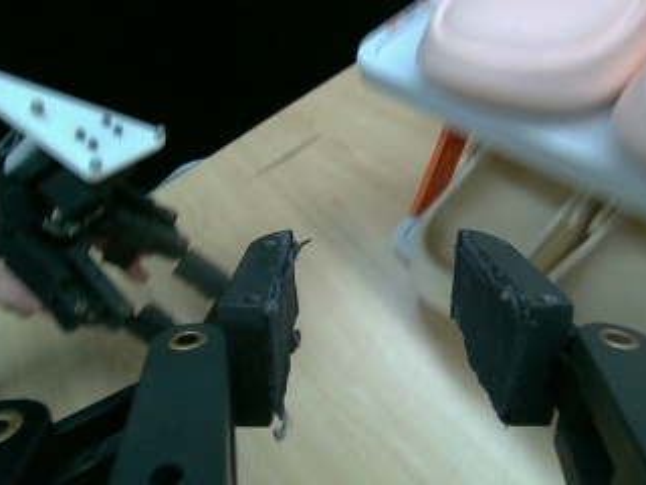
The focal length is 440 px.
**Range to point x=529, y=59? No need to be exact. Reply in plain English.**
Measured from the camera, point x=529, y=59 is 189 mm away.

**Range to point x=592, y=395? No need to be exact. Reply in plain English.**
Measured from the camera, point x=592, y=395 is 62 mm away.

**Range to point x=317, y=294? No need to be exact. Reply in plain English.**
Measured from the camera, point x=317, y=294 is 352 mm away.

**Range to point x=231, y=197? No need to be exact. Reply in plain English.**
Measured from the camera, point x=231, y=197 is 449 mm away.

**Range to point x=305, y=279? No need to be exact. Reply in plain English.**
Measured from the camera, point x=305, y=279 is 363 mm away.

**Range to point x=5, y=229? No need to be exact. Reply in plain English.**
Measured from the camera, point x=5, y=229 is 229 mm away.

